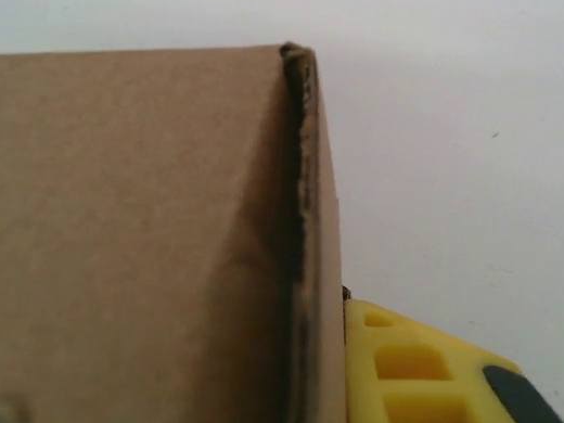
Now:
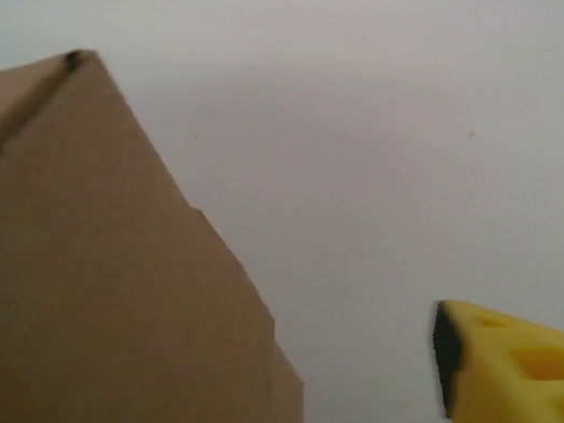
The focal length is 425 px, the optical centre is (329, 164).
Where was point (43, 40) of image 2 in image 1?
[71, 5]
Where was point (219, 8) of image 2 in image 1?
out of view
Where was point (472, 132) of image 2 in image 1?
[499, 135]
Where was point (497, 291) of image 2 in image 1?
[514, 291]
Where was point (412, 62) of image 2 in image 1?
[444, 59]
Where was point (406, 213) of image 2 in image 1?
[431, 210]
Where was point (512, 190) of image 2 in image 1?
[534, 195]
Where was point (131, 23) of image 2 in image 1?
out of view
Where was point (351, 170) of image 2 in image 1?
[380, 164]
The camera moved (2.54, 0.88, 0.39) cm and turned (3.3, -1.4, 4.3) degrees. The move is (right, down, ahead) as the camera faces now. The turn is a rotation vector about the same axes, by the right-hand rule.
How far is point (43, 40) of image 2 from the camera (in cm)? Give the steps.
In image 1: (71, 5)
Lens distortion: small
Corrected for the turn = (71, 5) rotated by (-3.3, 1.4, -4.3) degrees = (80, 53)
Shift in x = 80 - 43 = 37 px
Pixels from centre = 80 - 329 = -249 px
Depth = (focal length * move right - pixels from centre * move ahead) / shift = (425 * 2.54 - (-249) * 0.39) / 37 = (1079.5 - (-97.11)) / 37 = 1176.61 / 37 = 31.8 cm
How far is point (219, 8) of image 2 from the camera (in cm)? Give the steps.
In image 1: out of view, so can't triangulate
Depth: about 33.2 cm
